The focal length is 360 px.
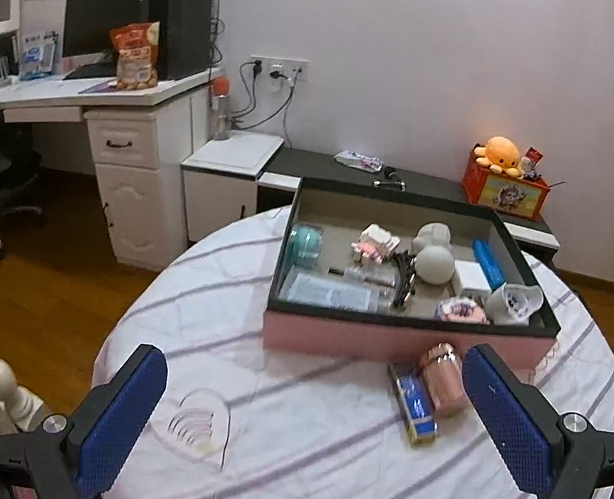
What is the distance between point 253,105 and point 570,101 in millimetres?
1417

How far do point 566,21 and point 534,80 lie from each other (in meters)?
0.336

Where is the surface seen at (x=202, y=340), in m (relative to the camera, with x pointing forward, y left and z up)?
(0.304, 0.093, -0.082)

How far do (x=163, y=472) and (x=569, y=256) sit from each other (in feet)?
6.657

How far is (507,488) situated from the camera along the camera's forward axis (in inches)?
8.01

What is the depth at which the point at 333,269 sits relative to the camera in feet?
1.218

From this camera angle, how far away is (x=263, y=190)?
49.86 inches

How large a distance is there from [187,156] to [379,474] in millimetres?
1305

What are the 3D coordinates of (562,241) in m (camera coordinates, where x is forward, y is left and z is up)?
(1.518, -1.326, 0.036)

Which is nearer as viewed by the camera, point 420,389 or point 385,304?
point 420,389

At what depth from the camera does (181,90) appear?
3.644ft

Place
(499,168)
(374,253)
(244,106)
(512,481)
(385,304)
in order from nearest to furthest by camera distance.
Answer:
(512,481) < (385,304) < (374,253) < (499,168) < (244,106)

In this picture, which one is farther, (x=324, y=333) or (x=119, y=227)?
(x=119, y=227)

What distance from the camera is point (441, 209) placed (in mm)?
470

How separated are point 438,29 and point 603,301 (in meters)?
1.716

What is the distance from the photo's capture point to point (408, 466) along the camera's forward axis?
0.227 meters

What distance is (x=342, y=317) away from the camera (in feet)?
0.930

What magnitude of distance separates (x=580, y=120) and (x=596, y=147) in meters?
0.169

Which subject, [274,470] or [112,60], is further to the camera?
[112,60]

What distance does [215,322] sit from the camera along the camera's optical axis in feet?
1.059

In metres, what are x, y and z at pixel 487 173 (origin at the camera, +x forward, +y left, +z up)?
(1.214, -0.683, 0.286)

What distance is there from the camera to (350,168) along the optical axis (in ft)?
4.609

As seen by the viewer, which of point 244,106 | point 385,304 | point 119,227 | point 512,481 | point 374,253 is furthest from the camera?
point 244,106
